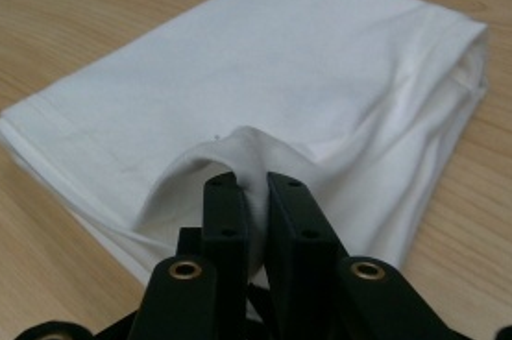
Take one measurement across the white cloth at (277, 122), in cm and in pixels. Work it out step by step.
Real size ≈ 21.3 cm
Edges: (1, 141), (472, 110)
Size in pixels = √((472 - 1)² + (141 - 110)²) = 472 px
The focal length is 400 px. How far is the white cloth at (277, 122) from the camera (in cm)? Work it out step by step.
Depth = focal length × real size / size in pixels = 400 × 21.3 / 472 = 18.1 cm
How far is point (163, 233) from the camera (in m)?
0.134
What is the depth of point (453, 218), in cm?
15.9
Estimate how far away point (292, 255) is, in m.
0.073
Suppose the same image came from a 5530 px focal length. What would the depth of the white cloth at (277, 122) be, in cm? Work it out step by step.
Depth = focal length × real size / size in pixels = 5530 × 21.3 / 472 = 249.6 cm
